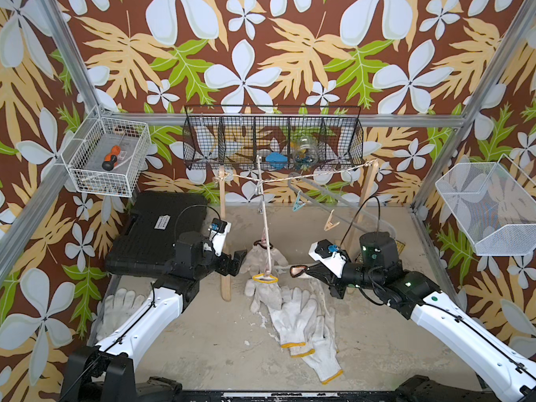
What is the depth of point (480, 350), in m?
0.447
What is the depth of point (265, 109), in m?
0.936
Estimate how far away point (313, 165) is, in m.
0.957
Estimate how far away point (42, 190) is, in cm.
69.6
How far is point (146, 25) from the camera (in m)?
0.762
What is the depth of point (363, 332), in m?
0.900
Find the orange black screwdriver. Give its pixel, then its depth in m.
(111, 160), 0.811 m
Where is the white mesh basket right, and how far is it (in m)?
(500, 210), 0.827 m
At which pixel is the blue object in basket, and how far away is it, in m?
(275, 159), 0.959 m
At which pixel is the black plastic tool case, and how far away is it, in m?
(147, 239), 1.034 m
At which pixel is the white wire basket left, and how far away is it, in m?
(108, 155), 0.816 m
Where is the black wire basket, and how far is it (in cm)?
(243, 136), 100.9 cm
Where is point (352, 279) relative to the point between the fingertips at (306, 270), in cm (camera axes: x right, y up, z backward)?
8.8, -0.7, 9.6
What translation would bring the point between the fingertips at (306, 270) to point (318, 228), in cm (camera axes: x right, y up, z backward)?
4.6, 10.9, -8.6
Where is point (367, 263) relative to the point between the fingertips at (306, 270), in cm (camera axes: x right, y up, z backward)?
10.8, 3.3, 13.4
